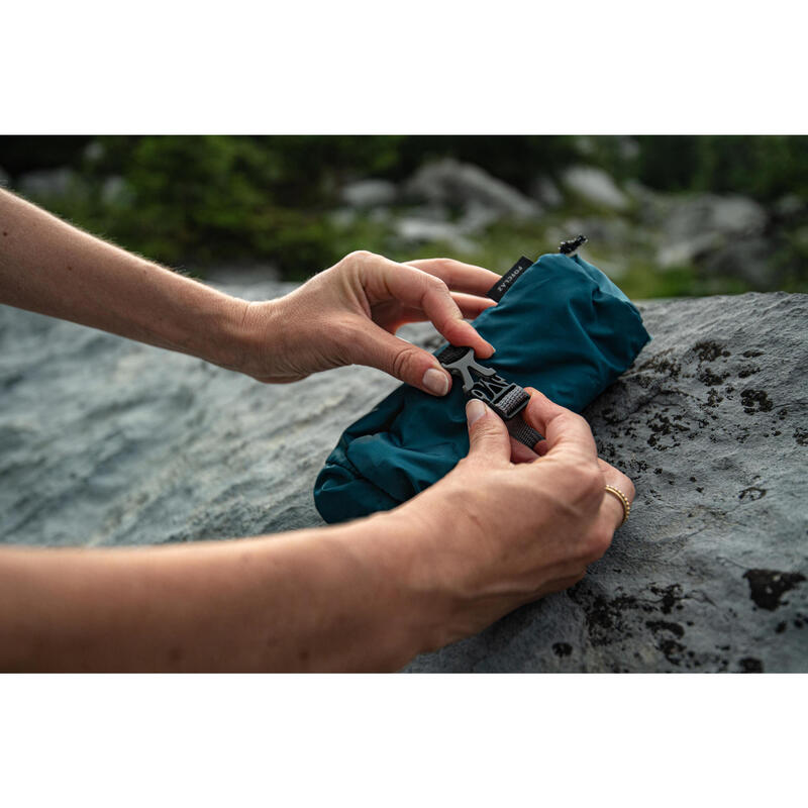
The plastic buckle appears at a camera distance of 0.464 m.
From the lens, the blue fabric pouch is about 0.477 m away.
The camera's distance to point <604, 609> comes out to 0.415 m.
From where the picture was taken, point <399, 314> is about 0.535 m away.
The actual distance between the plastic buckle seen at <484, 382> and the blue fabric pouch seen at <529, 347> is close to 0.034 m.
The real-world distance between point <676, 581> and point <604, 609> is approximately 0.036 m.
